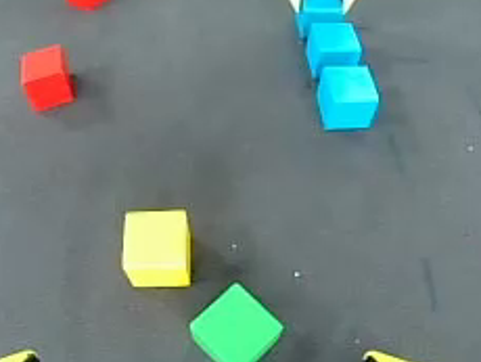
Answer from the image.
the green cube seen at (237, 329) is the destination; in depth from the camera, the red cube seen at (47, 82) goes closer
Considering only the image's vertical axis, the way the blue cube seen at (350, 95) lies from the yellow cube seen at (153, 235) is up.
direction to move the red cube seen at (47, 82) to reach the blue cube seen at (350, 95), left or right: right
Compared with the red cube seen at (47, 82), the yellow cube seen at (153, 235) sits to the right in the photo.
